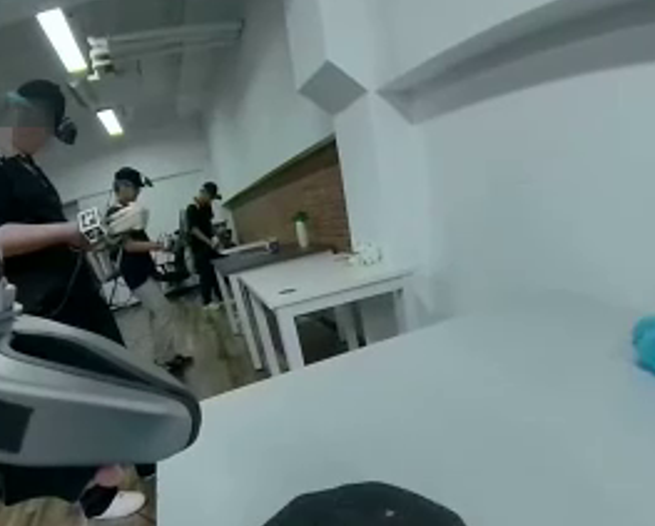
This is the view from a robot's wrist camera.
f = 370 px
Input: how much farther is the point at [437, 208] compared to the point at [38, 430]
1. 249.4 centimetres 2. 159.3 centimetres
Output: 2.
Input: Need depth of the point at [628, 155] from the camera.
1. 28.9 centimetres 2. 49.2 centimetres 3. 83.7 centimetres 4. 142.4 centimetres
Output: 3.
Input: Is the point at [252, 452] more in the foreground than the point at [414, 125]?
1. No 2. Yes
Output: 2.
Input: Who's closer to the camera, the point at [140, 402] or the point at [332, 295]?
1. the point at [332, 295] 2. the point at [140, 402]
Output: 2.
